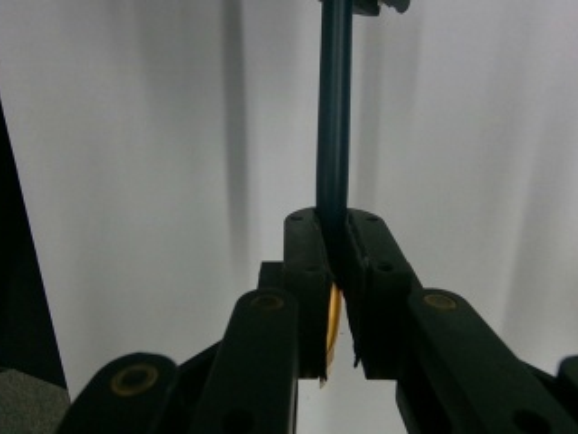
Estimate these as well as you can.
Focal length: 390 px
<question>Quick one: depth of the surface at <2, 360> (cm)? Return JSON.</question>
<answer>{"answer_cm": 29.2}</answer>
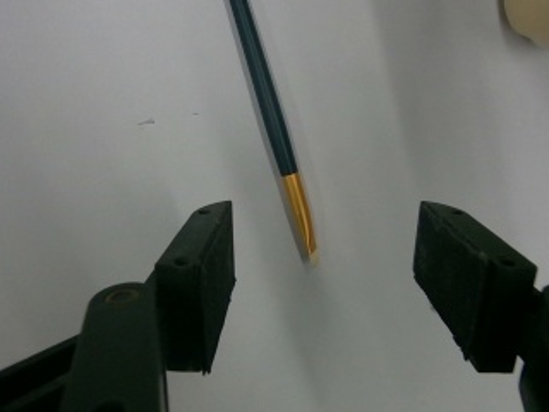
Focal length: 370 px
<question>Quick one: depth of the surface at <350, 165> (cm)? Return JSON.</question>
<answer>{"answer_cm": 15.9}</answer>
